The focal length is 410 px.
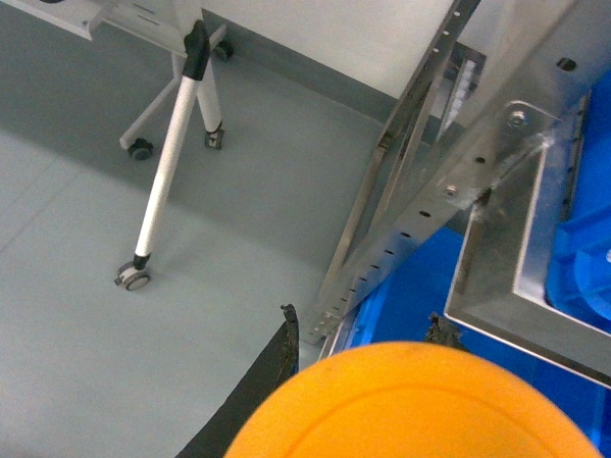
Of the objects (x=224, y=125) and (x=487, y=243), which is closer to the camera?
(x=487, y=243)

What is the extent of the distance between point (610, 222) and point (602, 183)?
39mm

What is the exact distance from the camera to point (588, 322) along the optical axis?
0.915ft

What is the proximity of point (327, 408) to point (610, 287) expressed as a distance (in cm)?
25.9

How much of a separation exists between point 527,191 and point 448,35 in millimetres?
728

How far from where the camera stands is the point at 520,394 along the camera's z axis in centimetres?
6.8

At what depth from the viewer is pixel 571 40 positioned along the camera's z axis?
0.858 feet

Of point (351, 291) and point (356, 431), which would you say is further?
point (351, 291)

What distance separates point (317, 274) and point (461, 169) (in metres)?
0.735

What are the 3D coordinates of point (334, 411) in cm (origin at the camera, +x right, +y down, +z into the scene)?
(0.5, 3.1, 6.8)

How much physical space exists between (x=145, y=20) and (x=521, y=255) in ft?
2.705

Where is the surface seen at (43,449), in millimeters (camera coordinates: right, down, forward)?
(-517, 436, 811)

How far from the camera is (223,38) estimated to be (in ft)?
4.325

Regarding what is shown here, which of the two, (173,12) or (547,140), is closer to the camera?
(547,140)

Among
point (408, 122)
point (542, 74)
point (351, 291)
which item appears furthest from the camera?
point (408, 122)

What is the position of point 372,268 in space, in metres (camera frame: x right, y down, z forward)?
(0.093, 0.055, 0.564)

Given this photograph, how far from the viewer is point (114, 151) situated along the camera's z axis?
1.117m

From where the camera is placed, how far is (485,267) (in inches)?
12.60

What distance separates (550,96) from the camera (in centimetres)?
29.3

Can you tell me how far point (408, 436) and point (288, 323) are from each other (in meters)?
0.043

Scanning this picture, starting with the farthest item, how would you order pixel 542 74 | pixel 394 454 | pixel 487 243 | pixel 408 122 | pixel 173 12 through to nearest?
pixel 408 122 → pixel 173 12 → pixel 487 243 → pixel 542 74 → pixel 394 454

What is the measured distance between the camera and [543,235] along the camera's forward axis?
0.285m

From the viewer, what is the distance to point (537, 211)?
289mm
